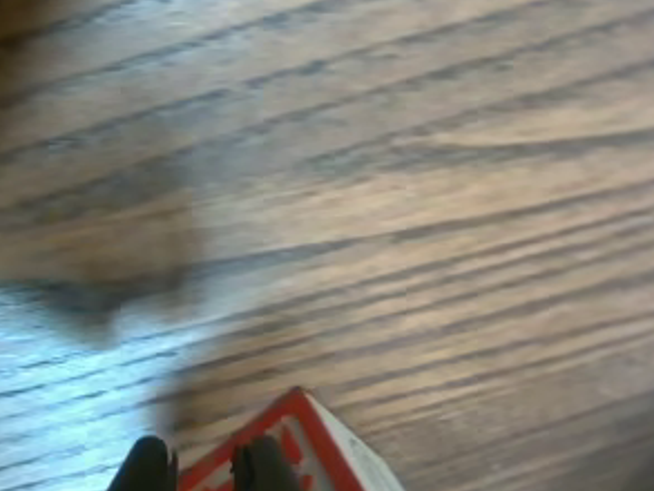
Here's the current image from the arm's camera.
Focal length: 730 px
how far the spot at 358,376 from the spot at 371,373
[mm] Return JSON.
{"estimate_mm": 3}
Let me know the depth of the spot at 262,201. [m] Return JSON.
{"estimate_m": 0.10}
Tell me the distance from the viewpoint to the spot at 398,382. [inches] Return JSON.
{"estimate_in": 5}
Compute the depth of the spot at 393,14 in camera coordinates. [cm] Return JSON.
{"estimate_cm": 9}
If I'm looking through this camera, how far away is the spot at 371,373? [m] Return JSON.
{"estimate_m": 0.13}
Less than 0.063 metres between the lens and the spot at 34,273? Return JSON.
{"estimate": false}
